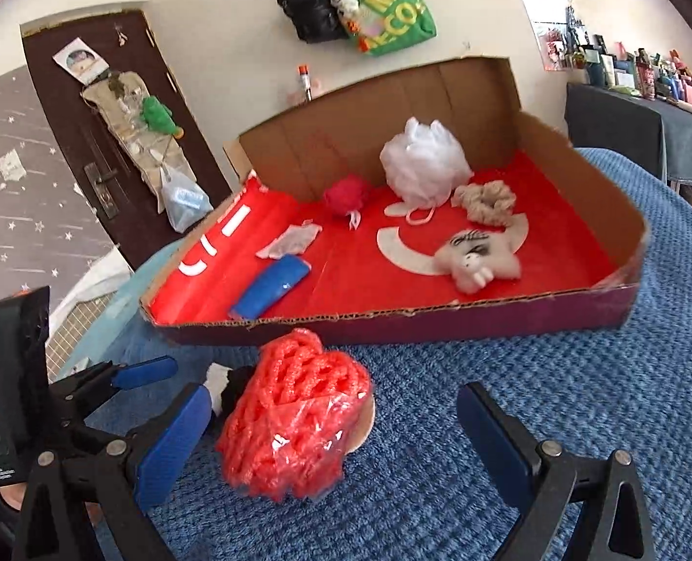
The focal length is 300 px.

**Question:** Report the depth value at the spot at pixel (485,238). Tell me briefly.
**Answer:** Roughly 197mm.

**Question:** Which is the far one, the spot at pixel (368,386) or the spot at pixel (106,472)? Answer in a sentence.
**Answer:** That would be the spot at pixel (368,386).

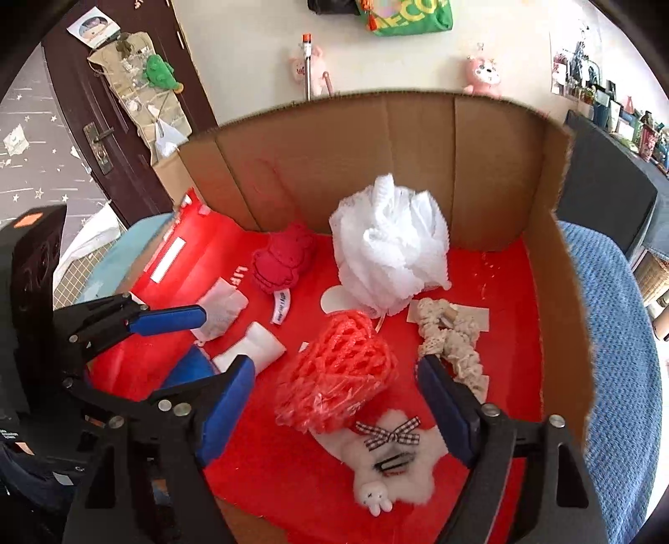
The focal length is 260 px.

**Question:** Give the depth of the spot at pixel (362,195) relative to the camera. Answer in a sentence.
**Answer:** The spot at pixel (362,195) sits about 178mm away.

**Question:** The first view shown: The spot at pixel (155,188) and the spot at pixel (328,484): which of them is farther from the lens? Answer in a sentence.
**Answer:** The spot at pixel (155,188) is further.

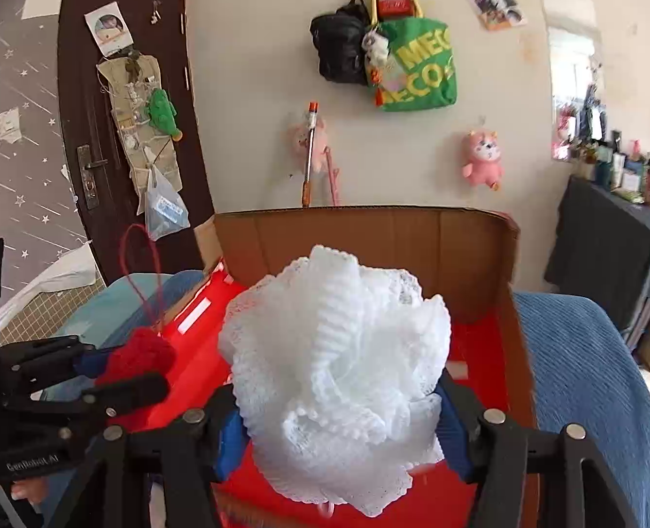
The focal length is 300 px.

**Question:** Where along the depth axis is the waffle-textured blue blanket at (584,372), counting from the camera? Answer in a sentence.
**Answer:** The depth is 210mm.

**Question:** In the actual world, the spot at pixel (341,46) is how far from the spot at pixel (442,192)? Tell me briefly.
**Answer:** Estimated: 736mm.

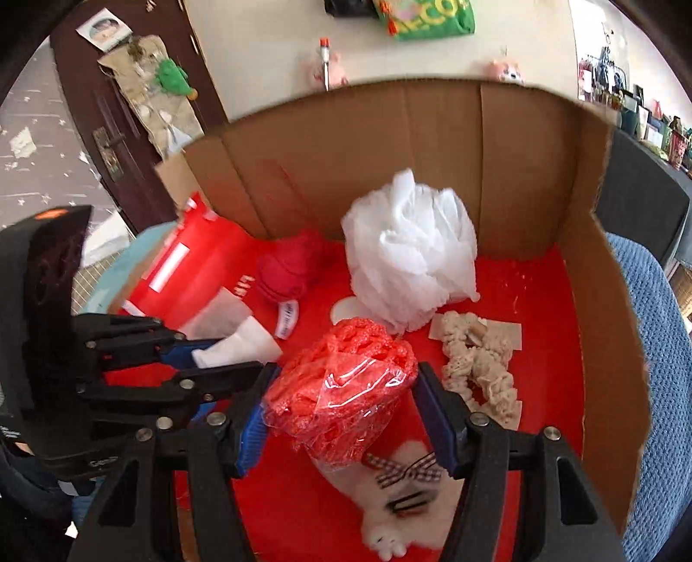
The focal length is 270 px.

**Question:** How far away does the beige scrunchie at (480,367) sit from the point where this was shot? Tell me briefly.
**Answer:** 122mm, roughly.

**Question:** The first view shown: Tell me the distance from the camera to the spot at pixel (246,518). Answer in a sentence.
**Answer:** It's roughly 110mm from the lens.

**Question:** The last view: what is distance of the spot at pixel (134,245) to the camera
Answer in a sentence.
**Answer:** I'd say 455mm.

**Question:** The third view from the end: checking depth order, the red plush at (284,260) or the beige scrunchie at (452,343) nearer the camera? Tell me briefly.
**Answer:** Looks like the beige scrunchie.

